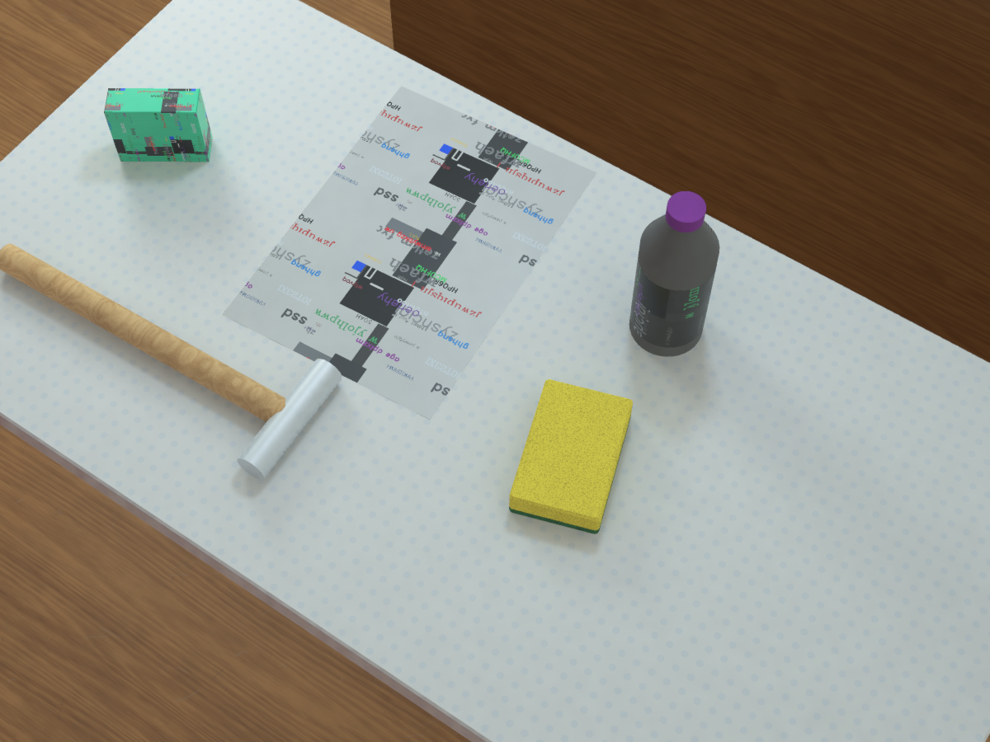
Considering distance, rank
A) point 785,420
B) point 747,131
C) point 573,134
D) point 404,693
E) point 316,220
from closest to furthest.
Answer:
point 404,693 → point 785,420 → point 316,220 → point 747,131 → point 573,134

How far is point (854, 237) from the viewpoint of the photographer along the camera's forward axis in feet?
5.708

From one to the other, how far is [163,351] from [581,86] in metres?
0.737

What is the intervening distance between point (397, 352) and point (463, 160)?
0.214 meters

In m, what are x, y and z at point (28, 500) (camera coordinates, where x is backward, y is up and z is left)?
(-2.064, -0.174, 0.626)

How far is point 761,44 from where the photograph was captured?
1595 millimetres

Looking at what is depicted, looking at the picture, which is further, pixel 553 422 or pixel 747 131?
pixel 747 131

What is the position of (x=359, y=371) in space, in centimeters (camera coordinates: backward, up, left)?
(-130.2, 0.0, 11.5)

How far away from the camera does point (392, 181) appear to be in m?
1.404

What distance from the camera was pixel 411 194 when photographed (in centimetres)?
139.7

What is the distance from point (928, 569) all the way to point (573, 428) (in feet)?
0.985

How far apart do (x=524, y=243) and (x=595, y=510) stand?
28.1 centimetres

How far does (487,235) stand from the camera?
137.3 cm

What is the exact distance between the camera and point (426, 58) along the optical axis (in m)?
1.977

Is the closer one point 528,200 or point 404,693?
point 404,693

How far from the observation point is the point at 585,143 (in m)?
1.910

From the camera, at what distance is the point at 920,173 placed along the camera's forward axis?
159.9 cm
